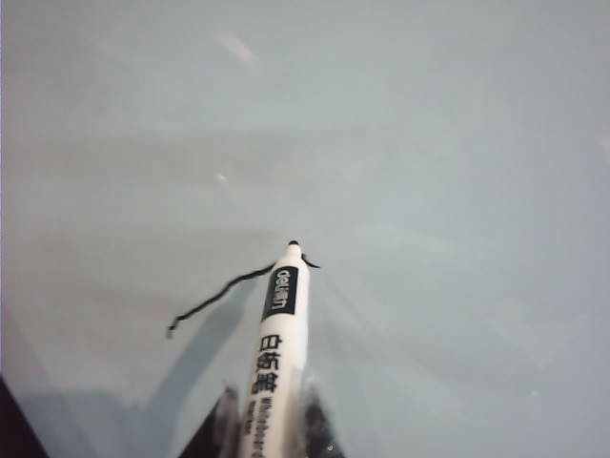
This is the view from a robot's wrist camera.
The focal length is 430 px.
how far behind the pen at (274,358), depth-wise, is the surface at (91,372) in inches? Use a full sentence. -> The extra depth of the surface at (91,372) over the pen at (274,358) is 8 in.
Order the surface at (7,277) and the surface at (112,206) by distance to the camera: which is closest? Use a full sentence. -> Checking the surface at (7,277) against the surface at (112,206), the one with less depth is the surface at (112,206).
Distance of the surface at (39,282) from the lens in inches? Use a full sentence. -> The distance from the camera to the surface at (39,282) is 13 in.
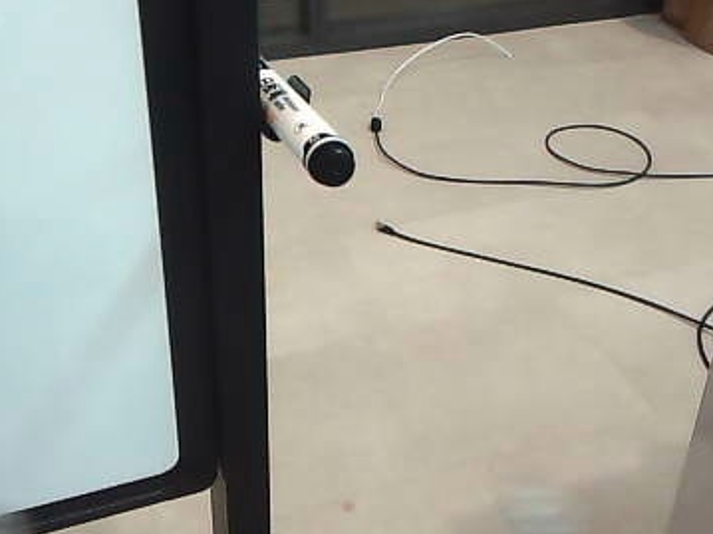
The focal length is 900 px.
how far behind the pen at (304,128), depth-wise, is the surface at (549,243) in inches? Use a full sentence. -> The extra depth of the surface at (549,243) over the pen at (304,128) is 61 in.
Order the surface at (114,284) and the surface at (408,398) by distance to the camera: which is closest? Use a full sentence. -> Checking the surface at (114,284) against the surface at (408,398), the one with less depth is the surface at (114,284).
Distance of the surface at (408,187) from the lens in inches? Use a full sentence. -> The distance from the camera to the surface at (408,187) is 78 in.
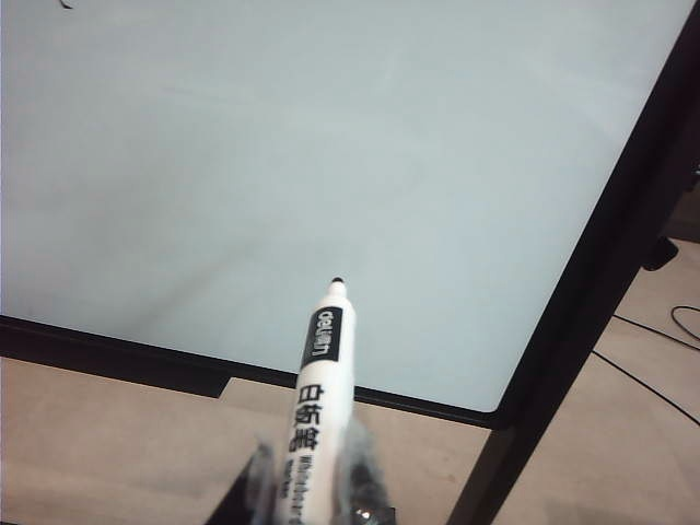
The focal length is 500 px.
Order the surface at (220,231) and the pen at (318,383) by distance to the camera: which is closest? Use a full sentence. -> Checking the surface at (220,231) against the pen at (318,383), the one with less depth is the pen at (318,383).
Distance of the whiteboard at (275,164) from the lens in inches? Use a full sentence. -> The distance from the camera to the whiteboard at (275,164) is 12 in.
